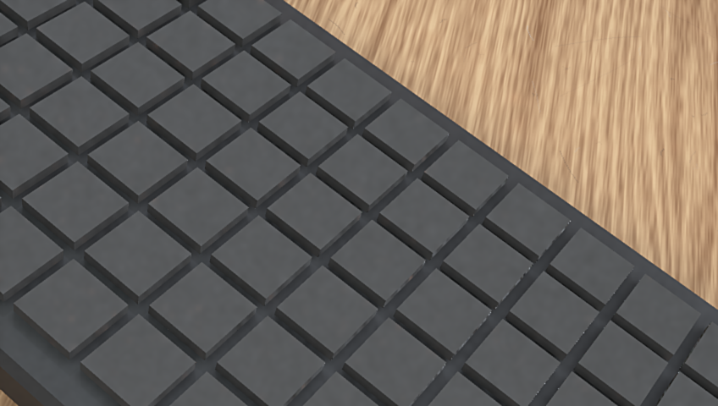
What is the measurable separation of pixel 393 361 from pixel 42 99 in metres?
0.10

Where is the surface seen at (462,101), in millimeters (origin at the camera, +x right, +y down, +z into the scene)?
(30, -29, 305)

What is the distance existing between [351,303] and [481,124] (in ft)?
0.30

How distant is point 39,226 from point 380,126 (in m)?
0.09

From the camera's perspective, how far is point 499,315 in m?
0.24

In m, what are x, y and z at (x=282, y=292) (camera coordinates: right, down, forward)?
(-0.017, 0.020, 0.232)

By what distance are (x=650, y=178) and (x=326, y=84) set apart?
100 mm

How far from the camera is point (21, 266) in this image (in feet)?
0.71

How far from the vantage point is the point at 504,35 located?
1.077ft

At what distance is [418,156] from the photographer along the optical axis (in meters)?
0.26

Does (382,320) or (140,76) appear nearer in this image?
(382,320)

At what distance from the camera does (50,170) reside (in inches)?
9.33

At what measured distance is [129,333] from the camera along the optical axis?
0.21 m

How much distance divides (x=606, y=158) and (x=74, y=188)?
152mm

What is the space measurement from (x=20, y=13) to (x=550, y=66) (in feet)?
0.51

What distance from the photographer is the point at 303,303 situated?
0.23m

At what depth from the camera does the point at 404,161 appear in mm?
263

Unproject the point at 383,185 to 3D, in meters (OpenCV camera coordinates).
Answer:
(0.006, -0.004, 0.255)

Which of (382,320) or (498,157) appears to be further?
(498,157)

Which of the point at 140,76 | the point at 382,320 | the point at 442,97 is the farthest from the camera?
the point at 442,97

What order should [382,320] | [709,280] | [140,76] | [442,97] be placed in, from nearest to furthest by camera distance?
[382,320], [140,76], [709,280], [442,97]

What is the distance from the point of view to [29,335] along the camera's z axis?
212 mm
